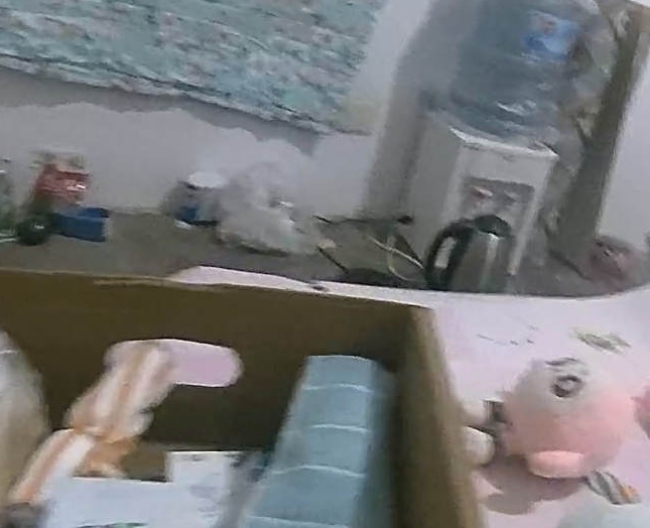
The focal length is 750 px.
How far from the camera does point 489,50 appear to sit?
167.3cm

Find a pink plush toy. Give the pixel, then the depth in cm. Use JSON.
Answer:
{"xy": [559, 415], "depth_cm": 45.8}

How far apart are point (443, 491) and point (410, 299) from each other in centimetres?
40.4

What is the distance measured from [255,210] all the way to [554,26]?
79.3 centimetres

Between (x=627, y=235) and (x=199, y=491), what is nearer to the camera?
(x=199, y=491)

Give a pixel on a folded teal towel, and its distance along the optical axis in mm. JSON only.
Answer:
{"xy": [320, 485], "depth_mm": 343}

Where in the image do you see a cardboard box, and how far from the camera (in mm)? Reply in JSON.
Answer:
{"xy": [458, 465], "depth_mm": 300}

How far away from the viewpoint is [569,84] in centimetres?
172.7

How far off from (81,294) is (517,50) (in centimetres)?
142.7

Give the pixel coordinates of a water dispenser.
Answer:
(507, 93)

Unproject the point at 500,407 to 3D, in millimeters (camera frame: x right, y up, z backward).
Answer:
(123, -100, -514)

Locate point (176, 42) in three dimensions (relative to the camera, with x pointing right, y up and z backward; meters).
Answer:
(-0.349, 0.529, -1.702)

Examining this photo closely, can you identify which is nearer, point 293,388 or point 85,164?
point 293,388

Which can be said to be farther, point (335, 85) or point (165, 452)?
point (335, 85)

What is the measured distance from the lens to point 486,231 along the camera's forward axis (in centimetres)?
163.1

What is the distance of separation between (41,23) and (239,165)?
614mm

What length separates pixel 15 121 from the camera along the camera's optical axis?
1.707 m

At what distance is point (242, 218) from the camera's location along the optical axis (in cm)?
176.6

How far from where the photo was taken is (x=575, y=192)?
1912 millimetres

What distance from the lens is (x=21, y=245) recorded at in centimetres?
165.1

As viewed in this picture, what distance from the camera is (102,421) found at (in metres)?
0.383
